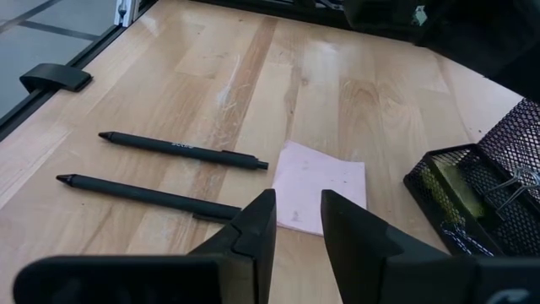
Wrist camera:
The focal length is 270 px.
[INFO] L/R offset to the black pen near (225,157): left: 1.9 in
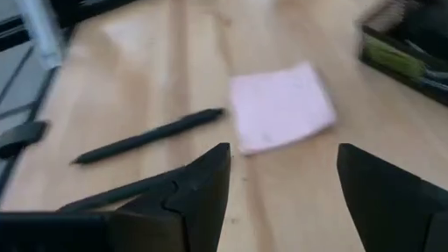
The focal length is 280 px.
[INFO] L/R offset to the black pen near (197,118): left: 2.4 in
